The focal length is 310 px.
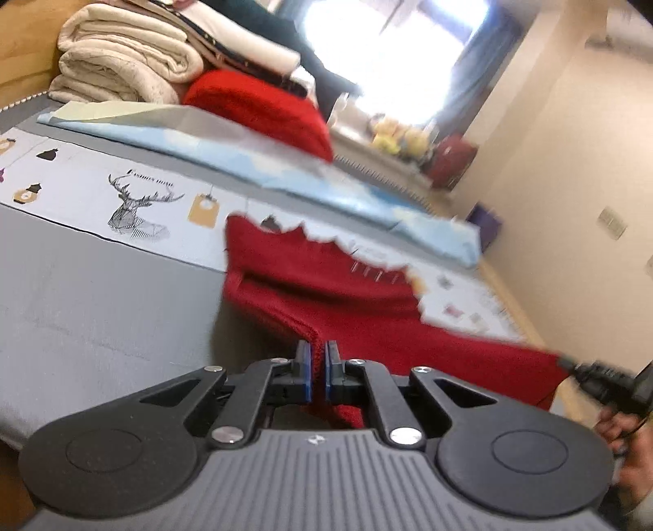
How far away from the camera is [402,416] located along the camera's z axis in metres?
0.069

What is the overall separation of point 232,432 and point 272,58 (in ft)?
3.746

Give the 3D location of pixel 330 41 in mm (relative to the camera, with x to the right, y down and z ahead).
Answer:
(89, -1817, 1877)

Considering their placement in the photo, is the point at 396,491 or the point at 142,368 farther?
the point at 142,368

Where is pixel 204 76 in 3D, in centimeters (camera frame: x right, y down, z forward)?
(-39.1, -67.4, 82.9)

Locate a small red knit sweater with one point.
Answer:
(367,294)

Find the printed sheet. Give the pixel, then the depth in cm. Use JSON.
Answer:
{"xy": [155, 204], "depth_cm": 56.1}

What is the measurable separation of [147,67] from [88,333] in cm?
90.4

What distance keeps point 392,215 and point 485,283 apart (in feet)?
1.788

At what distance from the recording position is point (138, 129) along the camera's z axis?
0.719m

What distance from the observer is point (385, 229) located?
1.087 meters

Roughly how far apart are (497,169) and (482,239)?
0.504 meters

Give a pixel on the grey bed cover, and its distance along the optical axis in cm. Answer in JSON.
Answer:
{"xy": [102, 294], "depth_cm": 35.1}

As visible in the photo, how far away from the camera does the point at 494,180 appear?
1.708m

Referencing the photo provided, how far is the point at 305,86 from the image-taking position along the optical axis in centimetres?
99.1

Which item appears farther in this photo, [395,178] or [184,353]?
[395,178]

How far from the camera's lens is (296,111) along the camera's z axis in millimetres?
937

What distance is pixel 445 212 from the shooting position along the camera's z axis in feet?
5.996

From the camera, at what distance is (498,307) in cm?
108.7

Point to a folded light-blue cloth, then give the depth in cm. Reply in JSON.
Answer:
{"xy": [245, 163], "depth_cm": 89.7}

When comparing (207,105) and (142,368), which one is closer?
(142,368)
